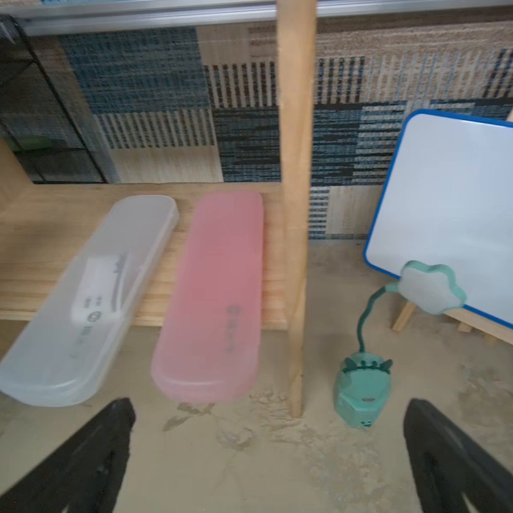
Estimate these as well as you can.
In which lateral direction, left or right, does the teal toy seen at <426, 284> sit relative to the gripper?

right

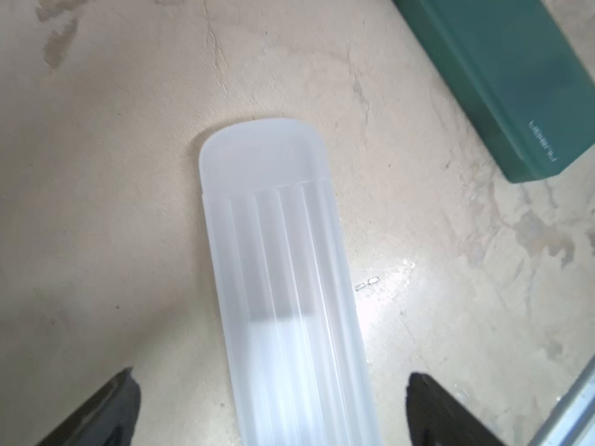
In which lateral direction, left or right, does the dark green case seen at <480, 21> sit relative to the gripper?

right

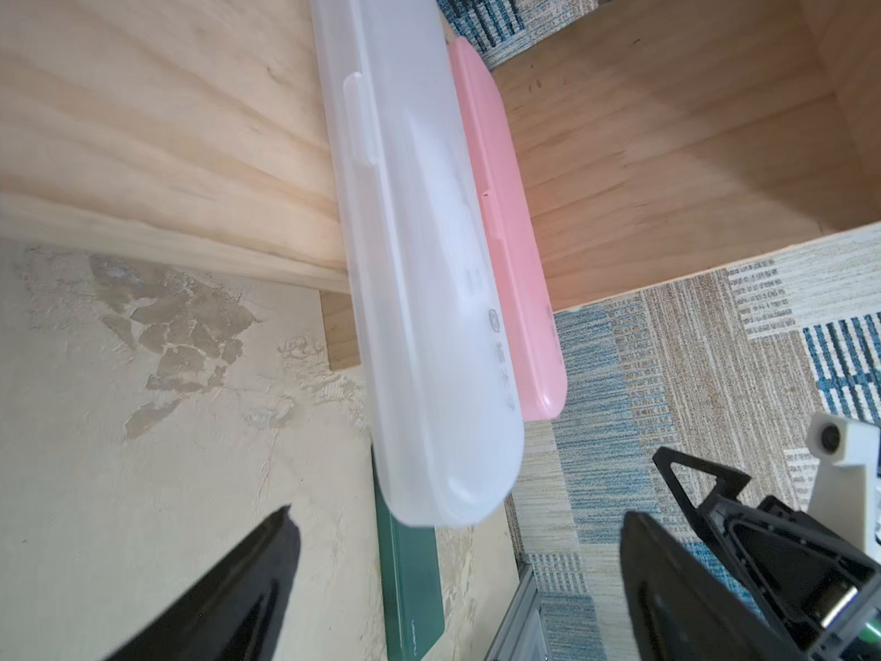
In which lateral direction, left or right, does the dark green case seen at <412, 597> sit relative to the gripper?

left

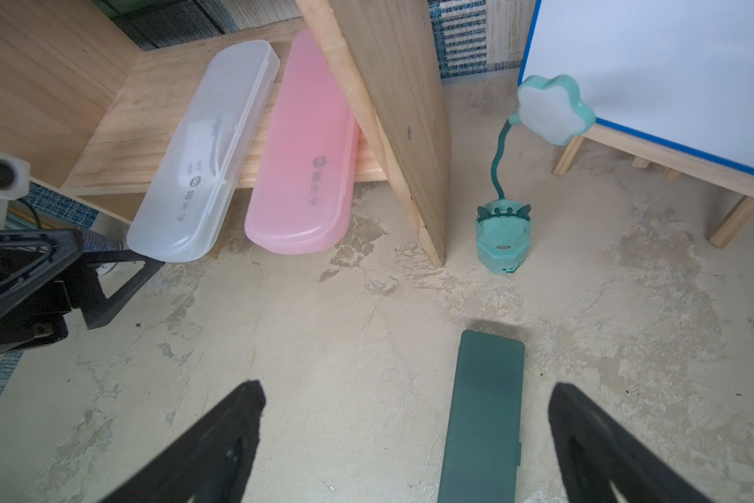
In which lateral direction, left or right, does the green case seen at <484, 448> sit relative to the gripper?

right

